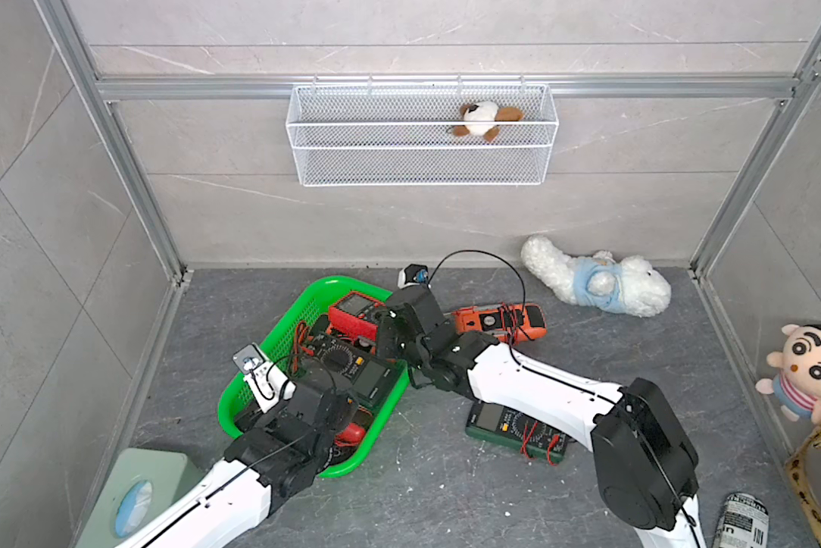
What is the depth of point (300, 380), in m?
0.622
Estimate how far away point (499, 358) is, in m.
0.664
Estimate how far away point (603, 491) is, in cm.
57.3
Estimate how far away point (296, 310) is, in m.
1.040
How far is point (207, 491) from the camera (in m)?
0.527
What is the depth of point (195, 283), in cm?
120.1
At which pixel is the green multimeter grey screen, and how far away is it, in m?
(357, 371), 0.957 m
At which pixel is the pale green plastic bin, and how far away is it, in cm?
(142, 483), 83.9 cm
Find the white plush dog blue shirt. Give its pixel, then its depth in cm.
(576, 280), 109.7 cm
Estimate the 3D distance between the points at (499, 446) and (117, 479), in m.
0.608
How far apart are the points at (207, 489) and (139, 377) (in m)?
0.676
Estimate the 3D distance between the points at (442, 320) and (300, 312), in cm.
39.8
